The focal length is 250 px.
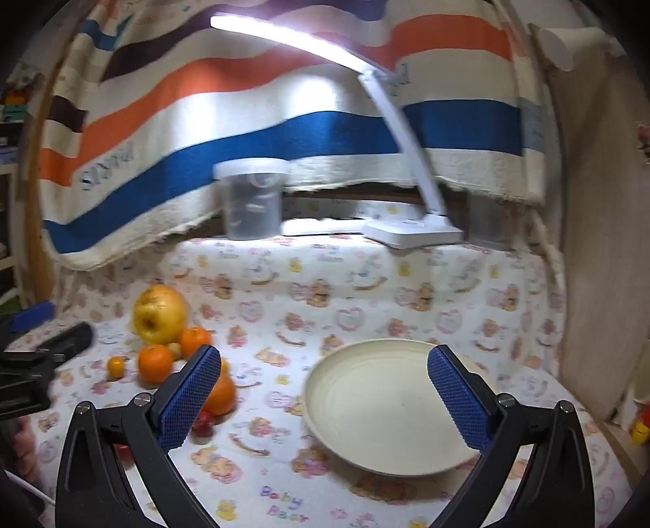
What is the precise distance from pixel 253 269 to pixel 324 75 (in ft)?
0.938

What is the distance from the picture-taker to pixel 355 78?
28.9cm

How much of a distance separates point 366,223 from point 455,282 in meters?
0.142

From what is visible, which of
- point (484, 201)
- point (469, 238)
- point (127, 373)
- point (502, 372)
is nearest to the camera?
point (127, 373)

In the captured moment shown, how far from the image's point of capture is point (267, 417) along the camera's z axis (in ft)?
0.678

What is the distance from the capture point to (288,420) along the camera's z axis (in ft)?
0.672

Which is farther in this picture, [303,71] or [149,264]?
[149,264]

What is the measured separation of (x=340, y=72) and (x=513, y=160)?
0.841 feet

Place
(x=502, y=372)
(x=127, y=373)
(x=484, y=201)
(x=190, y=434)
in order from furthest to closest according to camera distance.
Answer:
(x=484, y=201) > (x=502, y=372) > (x=127, y=373) > (x=190, y=434)

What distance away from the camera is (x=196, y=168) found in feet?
0.949

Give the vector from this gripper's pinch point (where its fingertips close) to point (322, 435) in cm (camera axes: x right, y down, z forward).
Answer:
(-0.3, 9.5, 4.4)

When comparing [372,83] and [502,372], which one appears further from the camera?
[502,372]

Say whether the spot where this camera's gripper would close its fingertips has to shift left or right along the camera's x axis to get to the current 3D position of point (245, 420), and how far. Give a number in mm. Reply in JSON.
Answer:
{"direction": "left", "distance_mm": 76}

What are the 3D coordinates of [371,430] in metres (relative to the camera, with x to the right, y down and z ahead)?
(0.041, 0.140, 0.188)

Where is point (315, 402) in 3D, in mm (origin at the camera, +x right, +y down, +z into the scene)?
(-9, 122, 215)

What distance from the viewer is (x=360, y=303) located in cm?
30.7

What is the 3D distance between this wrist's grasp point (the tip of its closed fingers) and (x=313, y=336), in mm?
195

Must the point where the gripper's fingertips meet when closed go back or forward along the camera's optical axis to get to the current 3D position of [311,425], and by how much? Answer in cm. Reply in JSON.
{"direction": "forward", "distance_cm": 4.1}

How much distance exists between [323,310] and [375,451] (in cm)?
18.3

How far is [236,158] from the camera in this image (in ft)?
1.127

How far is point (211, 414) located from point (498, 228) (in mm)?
410

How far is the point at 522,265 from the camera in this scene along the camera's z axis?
272 millimetres

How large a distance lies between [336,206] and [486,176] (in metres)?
0.238

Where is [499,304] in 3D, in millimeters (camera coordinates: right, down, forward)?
(233, 40, 274)

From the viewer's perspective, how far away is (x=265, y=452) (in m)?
0.165

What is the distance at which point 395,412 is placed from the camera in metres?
0.207
